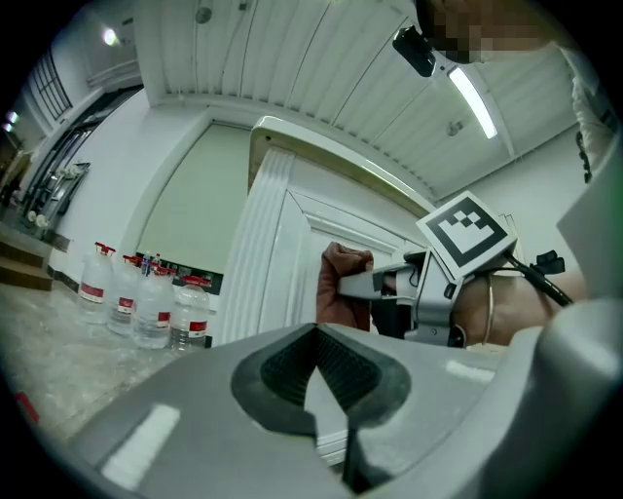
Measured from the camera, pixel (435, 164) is 192.1 cm away.
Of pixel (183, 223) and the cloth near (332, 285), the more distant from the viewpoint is pixel (183, 223).
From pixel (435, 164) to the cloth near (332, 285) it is 318.7 cm.
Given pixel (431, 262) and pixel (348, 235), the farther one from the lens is pixel (348, 235).
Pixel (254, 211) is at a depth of 19.3 cm.
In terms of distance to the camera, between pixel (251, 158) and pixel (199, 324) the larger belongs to pixel (199, 324).
